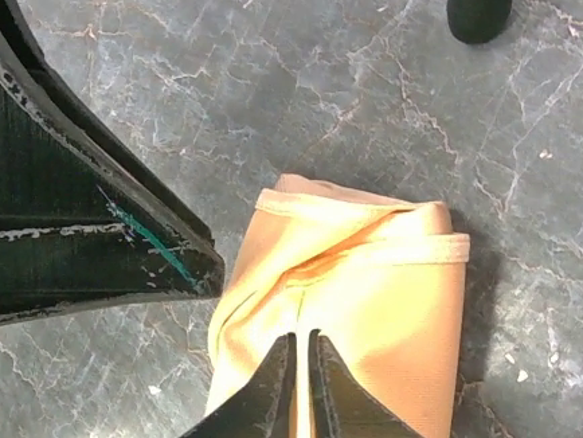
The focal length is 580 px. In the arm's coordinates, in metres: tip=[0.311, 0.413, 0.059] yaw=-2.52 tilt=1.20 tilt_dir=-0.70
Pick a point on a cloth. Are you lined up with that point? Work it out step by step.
Cloth: pixel (348, 269)
Where the gripper would land, going straight down: (384, 363)
Offset right in the picture ~ 0.000 m
Offset up in the picture ~ 0.026 m
Picture right, in the arm's axes = (cos(yaw), sin(yaw)) = (cos(-2.52), sin(-2.52)) = (-0.813, -0.582)
Picture up, in the arm's axes = (-sin(yaw), cos(yaw)) = (0.582, -0.813)
Move = offset right * picture right + offset up * picture up = 0.000 * (-0.813, -0.582) + 0.026 * (0.582, -0.813) = (0.015, -0.021) m
Target = tip + move = (0.311, 0.413) + (0.015, -0.021) = (0.326, 0.392) m
Distance to move = sqrt(0.015**2 + (-0.021)**2) = 0.026 m
Lined up (within 0.02 m)? 0.026 >= 0.02, so no
